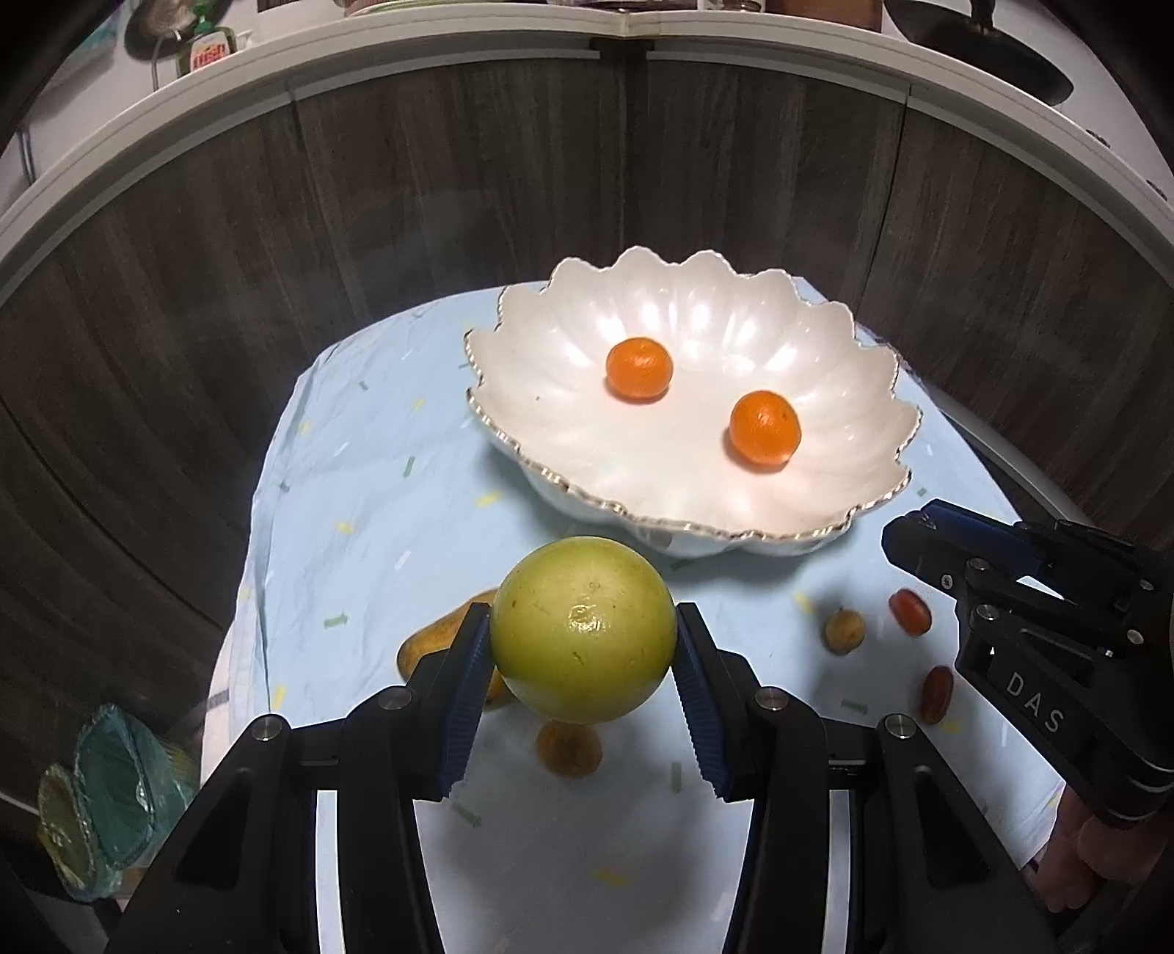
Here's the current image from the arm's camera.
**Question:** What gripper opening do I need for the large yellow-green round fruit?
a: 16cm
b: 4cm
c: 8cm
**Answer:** b

